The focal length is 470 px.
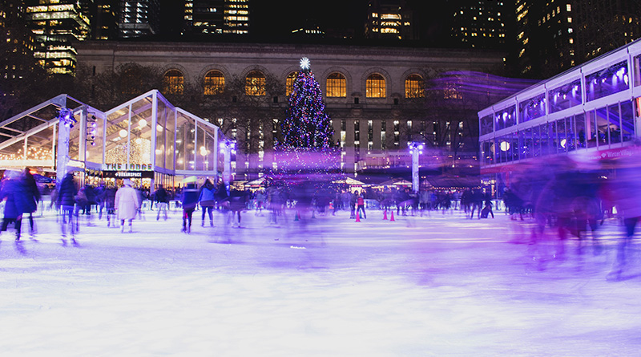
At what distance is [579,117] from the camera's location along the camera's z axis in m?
27.7

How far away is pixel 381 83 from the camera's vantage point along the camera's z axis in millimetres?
69000

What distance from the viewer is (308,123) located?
33.9m

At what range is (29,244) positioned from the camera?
9.86m

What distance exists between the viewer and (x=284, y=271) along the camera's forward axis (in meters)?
6.57

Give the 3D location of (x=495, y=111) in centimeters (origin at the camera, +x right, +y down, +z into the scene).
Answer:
(1459, -561, 3875)

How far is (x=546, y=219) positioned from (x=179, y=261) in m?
6.10

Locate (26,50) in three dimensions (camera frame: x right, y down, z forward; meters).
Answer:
(-22.44, -9.71, 35.44)

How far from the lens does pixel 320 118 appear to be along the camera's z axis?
3425 centimetres

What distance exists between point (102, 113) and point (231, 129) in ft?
92.2

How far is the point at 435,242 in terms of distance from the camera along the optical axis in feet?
35.5

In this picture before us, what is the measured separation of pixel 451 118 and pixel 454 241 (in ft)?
133

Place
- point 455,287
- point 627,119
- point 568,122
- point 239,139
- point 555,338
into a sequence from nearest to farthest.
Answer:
point 555,338 < point 455,287 < point 627,119 < point 568,122 < point 239,139

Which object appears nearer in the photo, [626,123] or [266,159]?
[626,123]

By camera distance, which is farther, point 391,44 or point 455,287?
point 391,44

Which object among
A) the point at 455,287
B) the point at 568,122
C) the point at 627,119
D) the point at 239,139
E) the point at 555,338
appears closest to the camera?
the point at 555,338

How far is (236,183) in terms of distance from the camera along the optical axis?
46750 millimetres

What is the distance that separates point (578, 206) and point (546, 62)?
59.1 meters

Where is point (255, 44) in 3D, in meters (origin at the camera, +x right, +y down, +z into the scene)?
(-9.21, -18.87, 65.56)

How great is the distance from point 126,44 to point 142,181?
3881 centimetres

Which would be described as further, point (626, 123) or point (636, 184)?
point (626, 123)

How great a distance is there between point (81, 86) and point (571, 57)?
47.0m

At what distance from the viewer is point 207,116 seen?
5038cm
